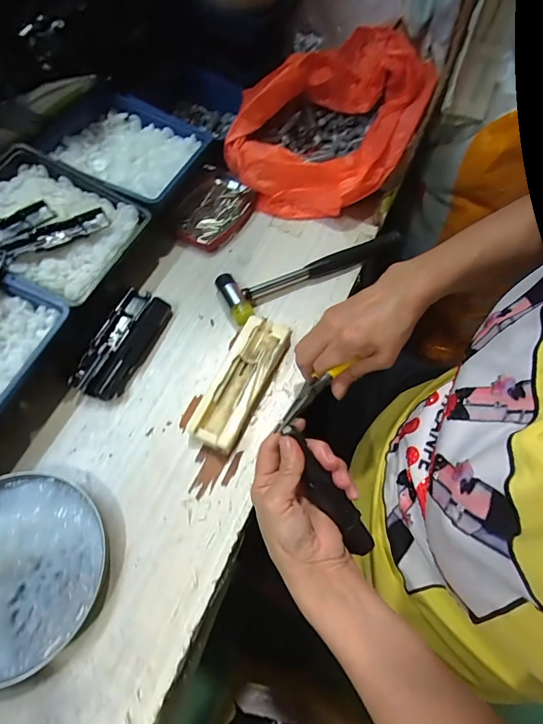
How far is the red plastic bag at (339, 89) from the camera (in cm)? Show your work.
Edge pixels: (257, 206), (435, 68)
True size ≈ 30.0 cm
Size in the image = sqrt((435 - 257)^2 + (206 - 68)^2) = 225 px
Focal length ≈ 410 px
Distance from the camera = focal length * true size / size in the image = 410 * 30.0 / 225 = 54.7 cm
